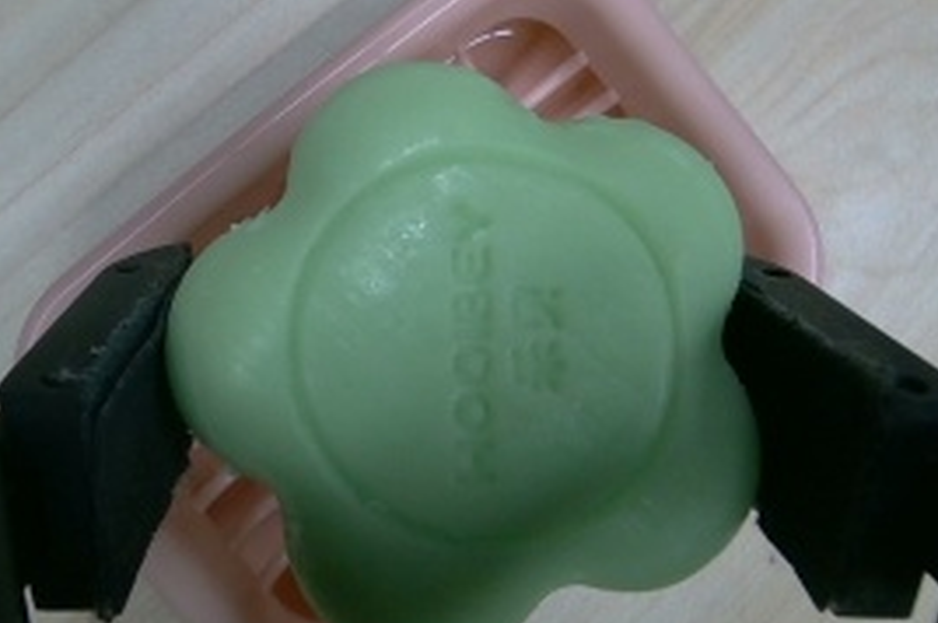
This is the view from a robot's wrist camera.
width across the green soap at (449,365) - 6.0 cm
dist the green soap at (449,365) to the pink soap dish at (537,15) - 8.7 cm
